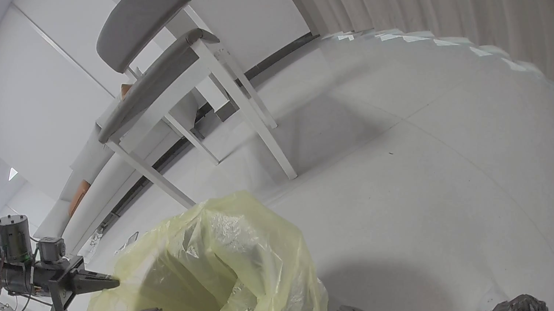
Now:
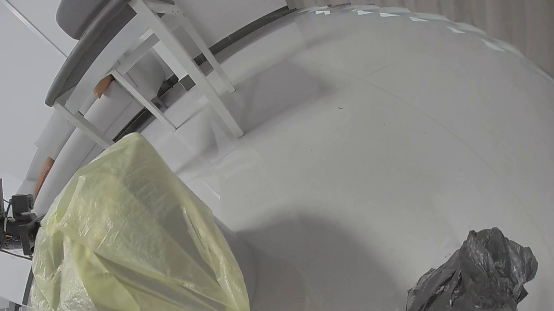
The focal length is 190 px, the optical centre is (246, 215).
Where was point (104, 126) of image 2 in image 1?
[145, 153]
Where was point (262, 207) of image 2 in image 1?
[328, 254]
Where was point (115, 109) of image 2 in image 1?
[154, 138]
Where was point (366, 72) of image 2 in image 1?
[409, 112]
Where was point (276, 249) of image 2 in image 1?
[344, 296]
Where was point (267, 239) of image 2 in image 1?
[335, 286]
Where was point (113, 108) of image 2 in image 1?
[152, 138]
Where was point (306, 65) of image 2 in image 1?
[348, 102]
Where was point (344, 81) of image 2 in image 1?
[389, 122]
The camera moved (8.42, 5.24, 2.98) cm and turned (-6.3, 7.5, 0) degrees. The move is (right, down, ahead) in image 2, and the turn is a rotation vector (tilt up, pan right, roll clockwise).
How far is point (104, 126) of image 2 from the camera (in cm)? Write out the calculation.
Same point in image 1: (145, 153)
Lens distortion: too large to triangulate
Estimated depth ≈ 111.2 cm
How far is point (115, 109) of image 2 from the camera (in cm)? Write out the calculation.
Same point in image 1: (154, 138)
Lens distortion: too large to triangulate
Estimated depth ≈ 105.4 cm
